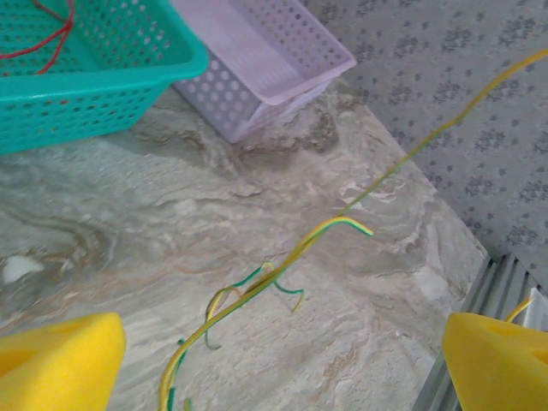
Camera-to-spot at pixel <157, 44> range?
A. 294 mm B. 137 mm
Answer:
A
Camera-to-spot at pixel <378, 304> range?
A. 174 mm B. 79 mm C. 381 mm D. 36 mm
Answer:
C
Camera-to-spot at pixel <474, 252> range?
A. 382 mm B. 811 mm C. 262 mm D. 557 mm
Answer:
D
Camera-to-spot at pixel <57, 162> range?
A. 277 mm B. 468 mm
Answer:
A
